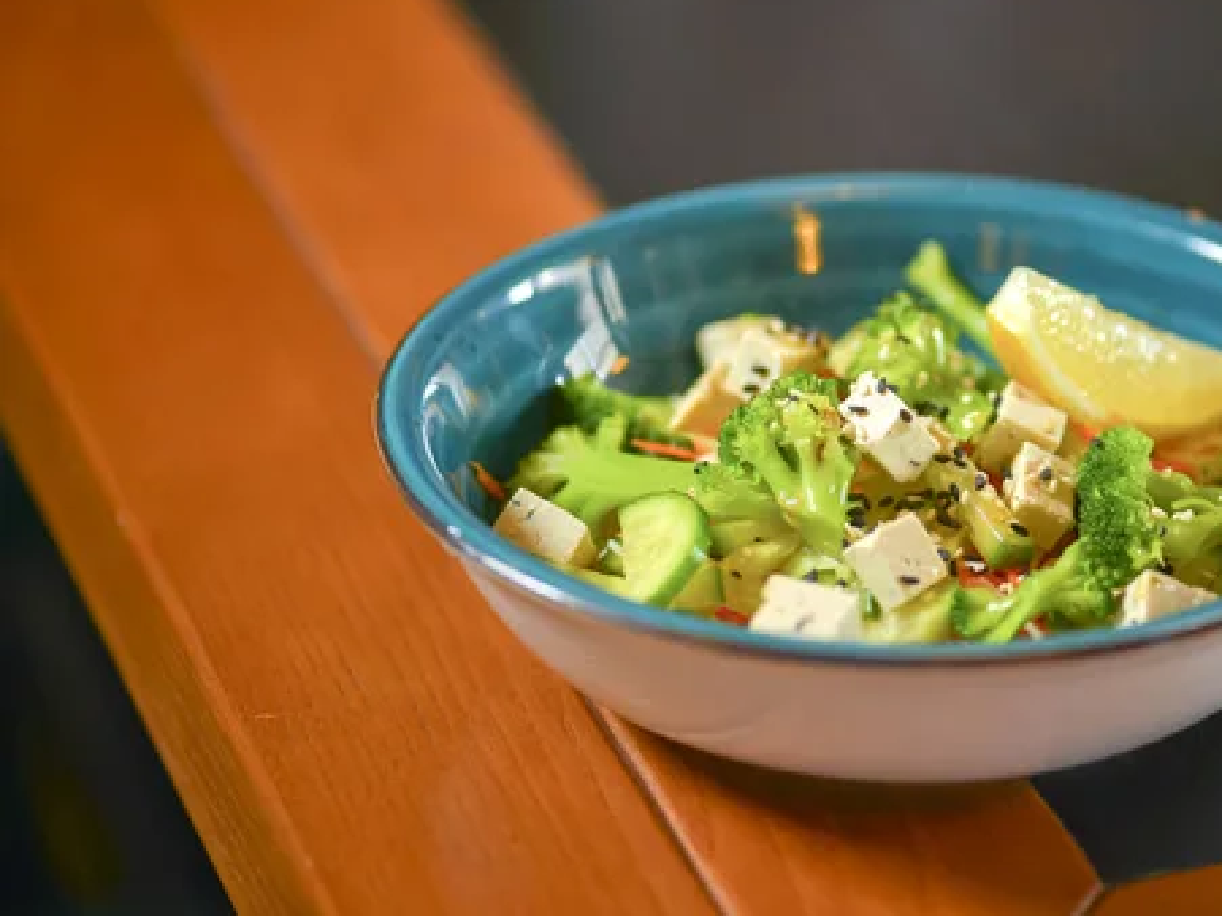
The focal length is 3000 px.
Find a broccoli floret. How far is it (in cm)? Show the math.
Position in the image: (1098, 540)
Opposite edges: (1006, 640), (1150, 440)
Apparent span = √((1150 − 1006)² + (640 − 440)²) = 246 px
Actual span ≈ 4.0 cm
Distance from the camera = focal length × actual span ÷ apparent span = 3000 × 4.0 ÷ 246 = 48.8 cm
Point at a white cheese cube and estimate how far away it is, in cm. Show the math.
Position in the image: (808, 611)
Opposite edges: (757, 608), (862, 616)
Apparent span = √((862 − 757)² + (616 − 608)²) = 105 px
Actual span ≈ 1.7 cm
Distance from the camera = focal length × actual span ÷ apparent span = 3000 × 1.7 ÷ 105 = 48.6 cm
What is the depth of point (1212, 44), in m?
0.798
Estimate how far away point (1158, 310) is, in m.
0.573
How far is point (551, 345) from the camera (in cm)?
56.2
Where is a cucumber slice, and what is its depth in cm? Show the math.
Position in the image: (662, 546)
Opposite edges: (651, 605), (670, 491)
Apparent span = √((670 − 651)² + (605 − 491)²) = 116 px
Actual span ≈ 1.9 cm
Distance from the camera = focal length × actual span ÷ apparent span = 3000 × 1.9 ÷ 116 = 49.1 cm
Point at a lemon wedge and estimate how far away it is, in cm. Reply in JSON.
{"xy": [1114, 364], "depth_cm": 54.9}
